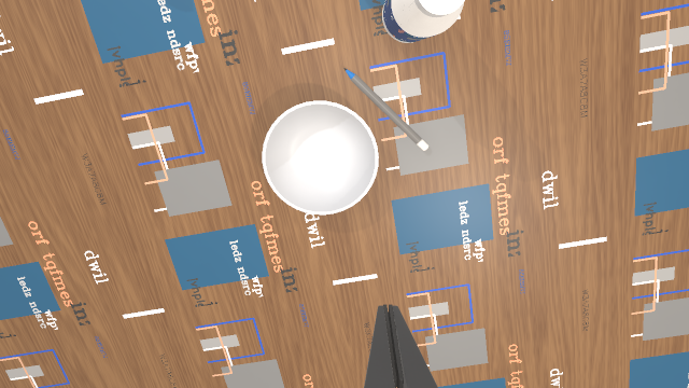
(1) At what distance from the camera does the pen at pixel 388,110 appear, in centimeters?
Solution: 38.0 centimeters
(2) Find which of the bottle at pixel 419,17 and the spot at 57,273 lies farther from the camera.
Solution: The spot at 57,273
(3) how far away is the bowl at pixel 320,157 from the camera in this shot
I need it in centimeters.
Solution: 39.8 centimeters
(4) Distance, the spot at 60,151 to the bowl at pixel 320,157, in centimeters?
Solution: 25.9 centimeters
